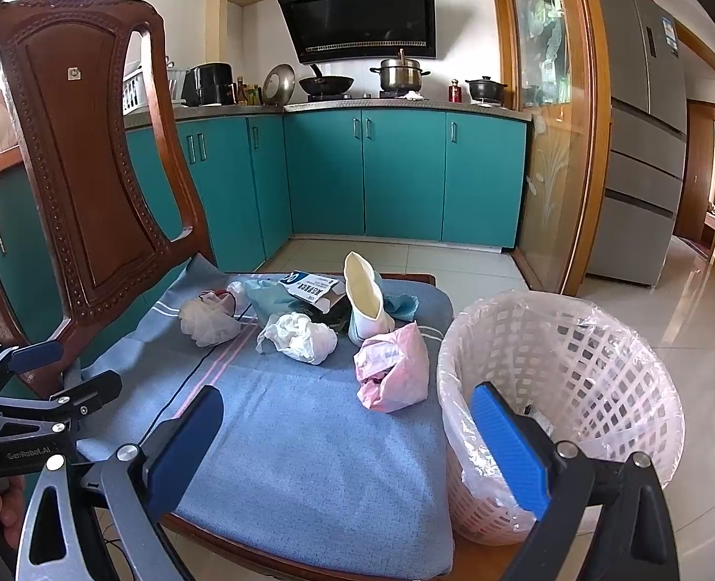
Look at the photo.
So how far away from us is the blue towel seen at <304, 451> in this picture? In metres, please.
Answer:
0.228m
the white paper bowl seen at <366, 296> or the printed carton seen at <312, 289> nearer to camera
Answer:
the white paper bowl
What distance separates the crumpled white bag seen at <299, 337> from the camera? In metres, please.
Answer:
0.308m
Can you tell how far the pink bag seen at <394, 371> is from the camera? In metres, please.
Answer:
0.239m
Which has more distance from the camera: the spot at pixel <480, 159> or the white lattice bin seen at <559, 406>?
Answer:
the spot at pixel <480, 159>
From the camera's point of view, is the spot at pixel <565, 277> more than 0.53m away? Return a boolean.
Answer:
true
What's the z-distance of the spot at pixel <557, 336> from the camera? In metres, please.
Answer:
0.338m
